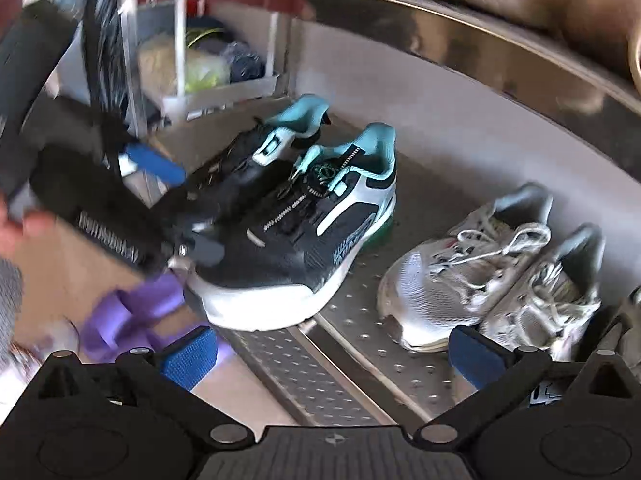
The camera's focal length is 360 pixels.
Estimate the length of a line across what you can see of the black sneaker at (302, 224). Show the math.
True size ≈ 10.4 cm
Edge pixels: (271, 193), (347, 271)
Size in pixels = √((347 - 271)² + (271 - 193)²) = 109 px
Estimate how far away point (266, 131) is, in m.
0.350
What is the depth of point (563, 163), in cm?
36.0
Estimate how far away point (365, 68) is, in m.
0.525
